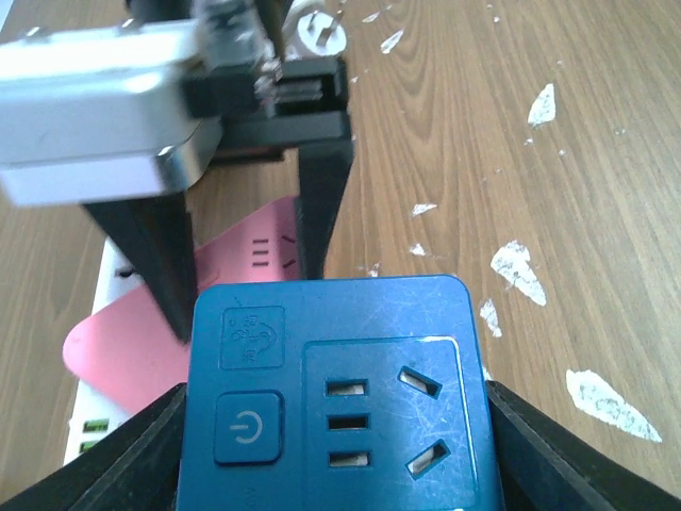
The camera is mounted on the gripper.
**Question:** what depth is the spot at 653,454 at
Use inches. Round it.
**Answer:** 6 in

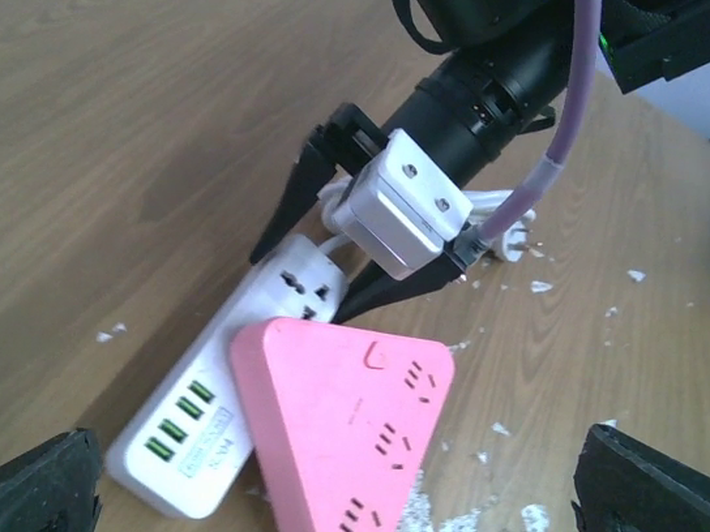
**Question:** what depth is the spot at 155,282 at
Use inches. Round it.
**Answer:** 12 in

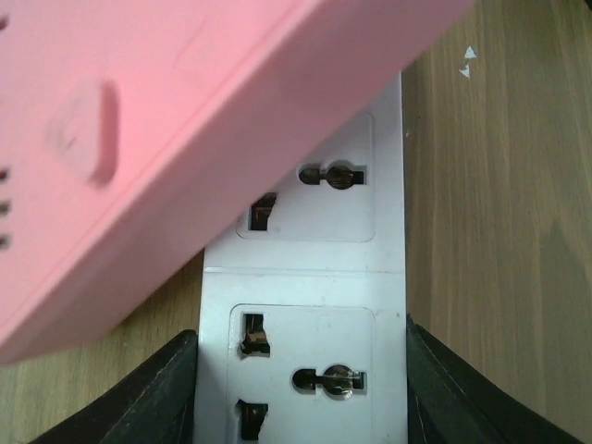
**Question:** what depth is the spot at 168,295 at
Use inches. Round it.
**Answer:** 4 in

